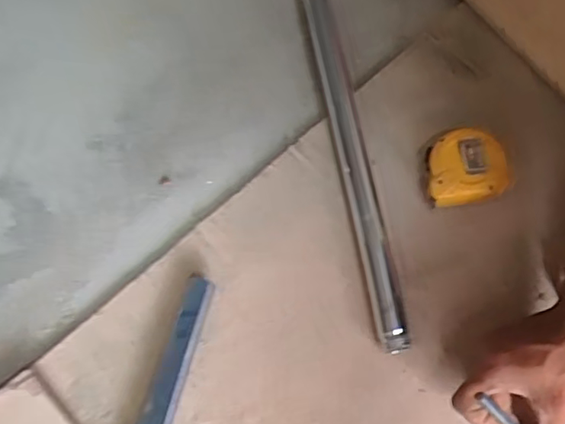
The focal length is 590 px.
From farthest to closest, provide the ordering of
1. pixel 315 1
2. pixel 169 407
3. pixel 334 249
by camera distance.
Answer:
pixel 315 1 → pixel 334 249 → pixel 169 407

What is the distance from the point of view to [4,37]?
0.661 meters

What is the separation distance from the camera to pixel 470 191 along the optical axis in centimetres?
47.7

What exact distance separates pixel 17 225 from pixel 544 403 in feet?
1.490

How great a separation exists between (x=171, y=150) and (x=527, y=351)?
356 mm

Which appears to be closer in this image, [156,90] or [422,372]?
[422,372]

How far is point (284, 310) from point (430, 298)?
12.2 centimetres

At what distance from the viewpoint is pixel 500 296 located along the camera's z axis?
47.2 cm

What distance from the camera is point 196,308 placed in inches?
18.65

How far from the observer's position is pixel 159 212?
21.28 inches

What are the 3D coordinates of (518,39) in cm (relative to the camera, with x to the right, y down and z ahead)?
(22.8, -16.7, 54.1)

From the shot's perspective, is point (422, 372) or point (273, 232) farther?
point (273, 232)

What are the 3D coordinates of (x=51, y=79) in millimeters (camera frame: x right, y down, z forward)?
(-218, -127, 621)

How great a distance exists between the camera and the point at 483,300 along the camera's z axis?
47.3cm

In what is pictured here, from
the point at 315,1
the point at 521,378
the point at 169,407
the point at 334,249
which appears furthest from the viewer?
the point at 315,1

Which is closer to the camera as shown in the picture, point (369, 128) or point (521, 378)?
point (521, 378)

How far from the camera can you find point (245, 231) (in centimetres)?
51.2

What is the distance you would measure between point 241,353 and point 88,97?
0.959ft

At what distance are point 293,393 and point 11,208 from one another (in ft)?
0.968

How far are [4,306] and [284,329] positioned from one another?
23.0cm

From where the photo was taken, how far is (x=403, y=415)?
44.8cm

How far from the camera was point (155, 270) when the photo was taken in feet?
1.669

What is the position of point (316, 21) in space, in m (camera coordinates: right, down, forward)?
(0.035, -0.183, 0.574)
